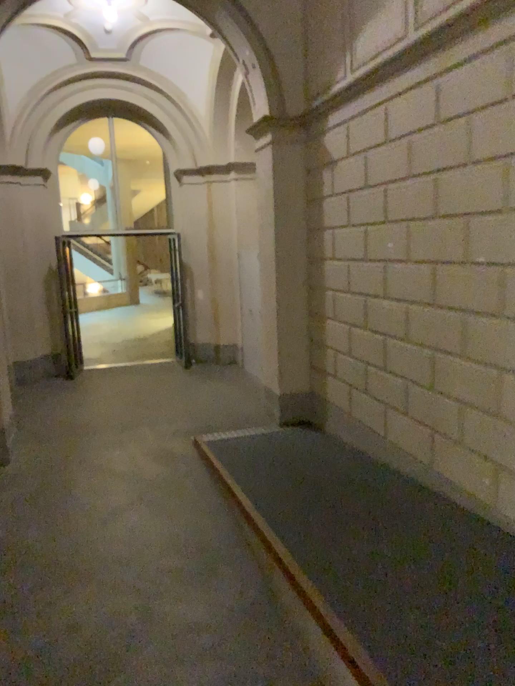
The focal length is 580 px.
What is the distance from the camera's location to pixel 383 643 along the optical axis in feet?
7.40

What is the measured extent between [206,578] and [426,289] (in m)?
2.26

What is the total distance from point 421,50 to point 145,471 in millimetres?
3779

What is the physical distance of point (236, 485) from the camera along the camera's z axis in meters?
4.04

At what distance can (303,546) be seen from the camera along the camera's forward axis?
3.15 metres

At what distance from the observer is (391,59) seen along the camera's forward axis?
3.92 metres

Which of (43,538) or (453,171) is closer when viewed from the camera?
(453,171)

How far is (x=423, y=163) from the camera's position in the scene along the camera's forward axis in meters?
3.67

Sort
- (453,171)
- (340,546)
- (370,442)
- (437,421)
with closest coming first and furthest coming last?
(340,546)
(453,171)
(437,421)
(370,442)

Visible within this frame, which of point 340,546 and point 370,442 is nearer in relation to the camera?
point 340,546

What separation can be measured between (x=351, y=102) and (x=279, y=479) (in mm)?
2999

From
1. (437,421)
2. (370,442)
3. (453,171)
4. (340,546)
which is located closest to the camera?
(340,546)

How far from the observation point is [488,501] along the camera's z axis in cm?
333

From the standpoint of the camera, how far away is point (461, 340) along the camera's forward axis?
3.45 meters

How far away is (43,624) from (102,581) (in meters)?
0.42

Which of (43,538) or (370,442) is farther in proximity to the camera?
(370,442)

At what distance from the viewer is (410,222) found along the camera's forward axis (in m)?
3.90

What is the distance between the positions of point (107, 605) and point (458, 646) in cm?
186

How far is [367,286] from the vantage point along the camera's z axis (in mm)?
4652

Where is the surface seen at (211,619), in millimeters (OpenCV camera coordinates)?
(-242, 1441, 2980)

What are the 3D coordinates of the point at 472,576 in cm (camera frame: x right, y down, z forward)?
(101, 111, 272)

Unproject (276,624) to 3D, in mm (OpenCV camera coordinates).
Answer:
(90, 1436, 2914)

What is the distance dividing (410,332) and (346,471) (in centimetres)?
119
